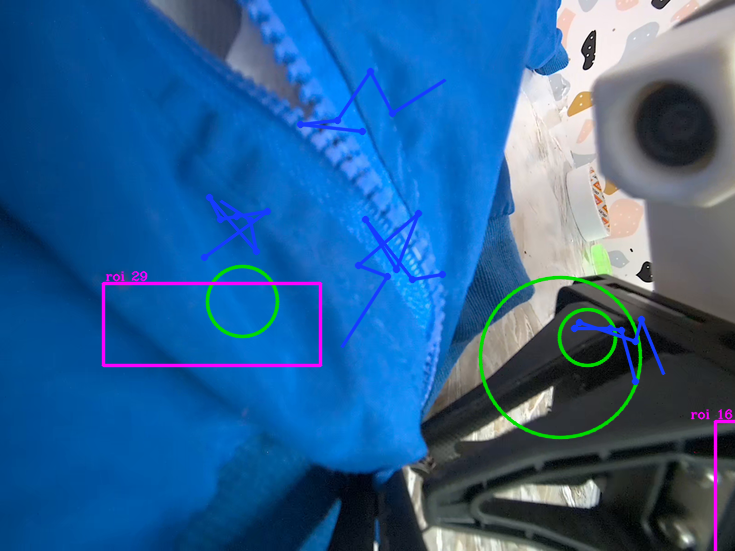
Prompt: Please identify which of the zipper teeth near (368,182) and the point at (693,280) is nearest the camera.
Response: The zipper teeth near (368,182).

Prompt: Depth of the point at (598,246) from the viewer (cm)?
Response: 42.2 cm.

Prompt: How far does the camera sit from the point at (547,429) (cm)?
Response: 7.9 cm.

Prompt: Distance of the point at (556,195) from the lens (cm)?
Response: 34.4 cm.

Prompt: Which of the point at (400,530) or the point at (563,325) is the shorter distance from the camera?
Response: The point at (400,530).

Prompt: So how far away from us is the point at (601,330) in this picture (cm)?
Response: 9.7 cm.

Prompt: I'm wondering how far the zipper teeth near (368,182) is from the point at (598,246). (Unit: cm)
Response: 48.2 cm.

